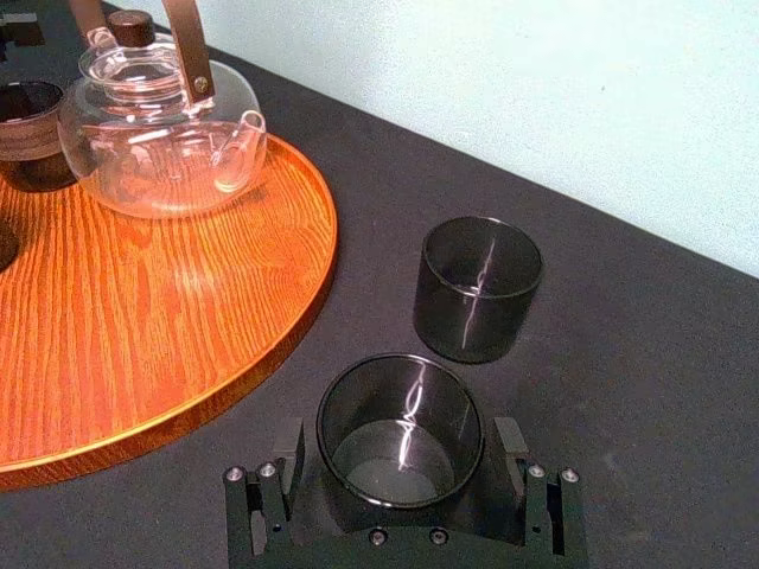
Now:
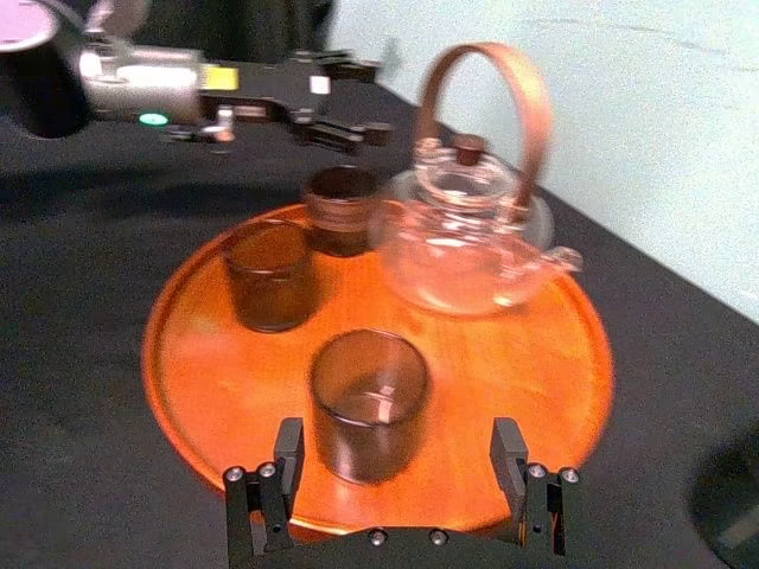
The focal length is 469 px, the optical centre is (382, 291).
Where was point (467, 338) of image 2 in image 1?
[202, 236]
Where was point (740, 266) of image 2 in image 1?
[453, 108]
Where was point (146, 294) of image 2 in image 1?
out of view
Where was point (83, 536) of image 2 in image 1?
out of view
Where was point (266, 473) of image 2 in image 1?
on the gripper
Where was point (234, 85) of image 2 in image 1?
out of view
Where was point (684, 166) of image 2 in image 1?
[387, 21]
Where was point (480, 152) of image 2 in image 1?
[143, 26]
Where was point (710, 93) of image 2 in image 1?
out of view
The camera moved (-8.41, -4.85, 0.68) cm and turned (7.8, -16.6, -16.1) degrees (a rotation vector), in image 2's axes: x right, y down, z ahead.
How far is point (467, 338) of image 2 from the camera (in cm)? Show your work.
Same point in image 1: (202, 236)
Lens distortion: small
Corrected for the turn = (202, 236) rotated by (-7.8, 16.6, 16.1) degrees = (357, 275)
Shift in x = 357 - 467 = -110 px
Pixels from centre = 357 - 382 = -25 px
Depth = (focal length × move right - pixels from centre × move ahead) / shift = (469 × (-8.41) - (-25) × 0.68) / (-110) = (-3944.29 - (-17)) / (-110) = -3927.29 / (-110) = 35.7 cm
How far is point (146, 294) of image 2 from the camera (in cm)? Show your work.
Same point in image 1: out of view, so can't triangulate
Estimated depth ≈ 38.1 cm
